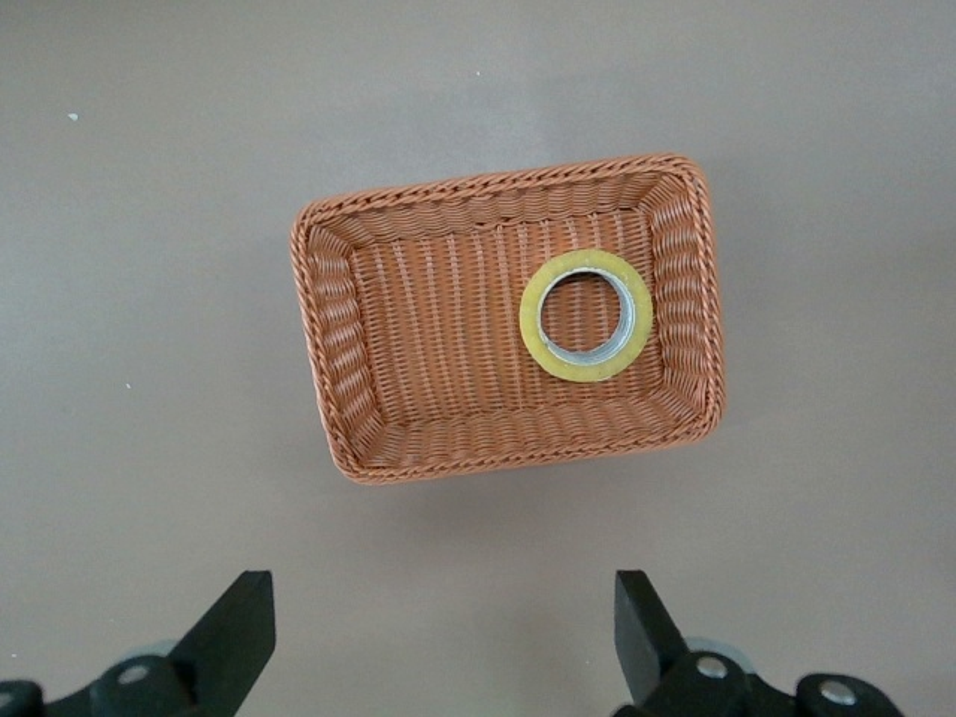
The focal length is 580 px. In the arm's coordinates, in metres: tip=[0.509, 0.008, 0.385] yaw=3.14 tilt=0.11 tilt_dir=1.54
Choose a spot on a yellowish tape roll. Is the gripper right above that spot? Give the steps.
Yellowish tape roll: pixel (586, 366)
Where the gripper would land: (472, 352)
Offset right in the picture ≈ 0.098 m
Offset up in the picture ≈ -0.005 m
Picture right, in the arm's axes = (cos(yaw), sin(yaw)) = (cos(3.14), sin(3.14)) = (-1.000, 0.002)
Picture up, in the arm's axes = (-sin(yaw), cos(yaw)) = (-0.002, -1.000)
Move = offset right · picture right + offset up · picture up = 0.098 · (-1.000, 0.002) + (-0.005) · (-0.002, -1.000) = (-0.098, 0.005) m
New position = tip + move = (0.509, 0.008) + (-0.098, 0.005) = (0.411, 0.013) m
Length of the move = √((-0.098)² + 0.005²) = 0.098 m
Lined up (within 0.02 m)? 0.098 ≥ 0.02, so no
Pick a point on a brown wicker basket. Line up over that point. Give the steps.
Brown wicker basket: pixel (413, 275)
Where the gripper would land: (472, 352)
Offset right in the picture ≈ -0.053 m
Offset up in the picture ≈ 0.073 m
Picture right, in the arm's axes = (cos(yaw), sin(yaw)) = (cos(3.14), sin(3.14)) = (-1.000, 0.002)
Picture up, in the arm's axes = (-sin(yaw), cos(yaw)) = (-0.002, -1.000)
Move = offset right · picture right + offset up · picture up = -0.053 · (-1.000, 0.002) + 0.073 · (-0.002, -1.000) = (0.053, -0.073) m
New position = tip + move = (0.509, 0.008) + (0.053, -0.073) = (0.562, -0.065) m
Length of the move = √(0.053² + (-0.073)²) = 0.090 m
Lined up already (within 0.02 m)? 0.090 ≥ 0.02, so no
